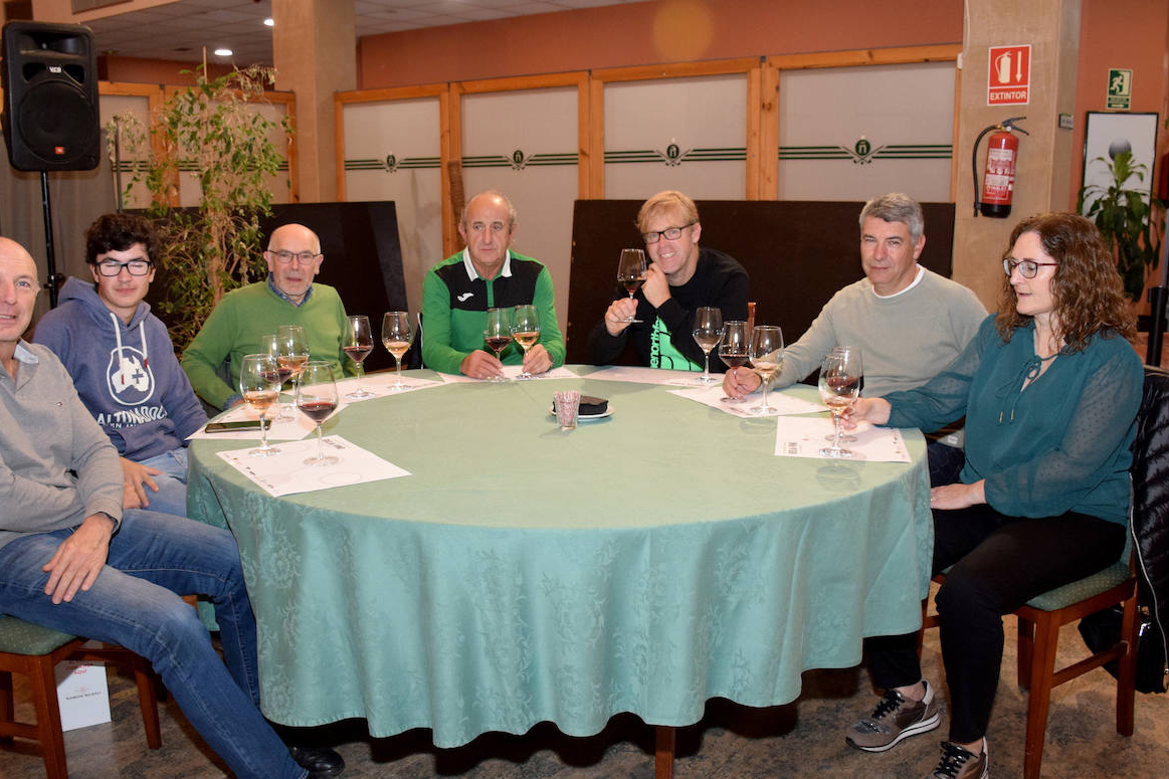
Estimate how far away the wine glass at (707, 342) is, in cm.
293.4
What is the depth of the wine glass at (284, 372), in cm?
248.0
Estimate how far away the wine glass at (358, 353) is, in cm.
301.6
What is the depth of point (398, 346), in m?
3.088
